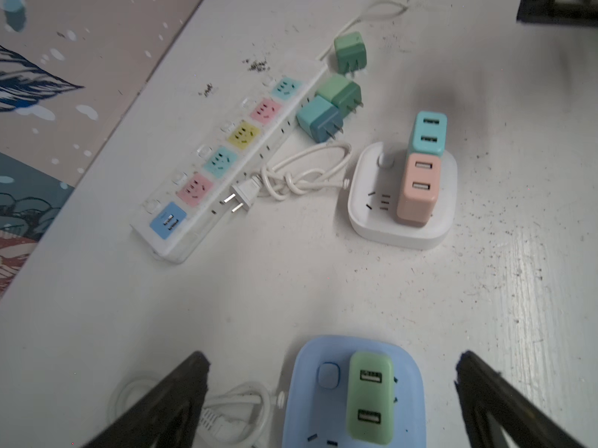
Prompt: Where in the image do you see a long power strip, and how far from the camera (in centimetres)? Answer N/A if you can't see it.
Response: column 222, row 163, 29.9 cm

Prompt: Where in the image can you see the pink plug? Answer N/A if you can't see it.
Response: column 415, row 189

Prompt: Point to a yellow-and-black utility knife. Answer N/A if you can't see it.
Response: N/A

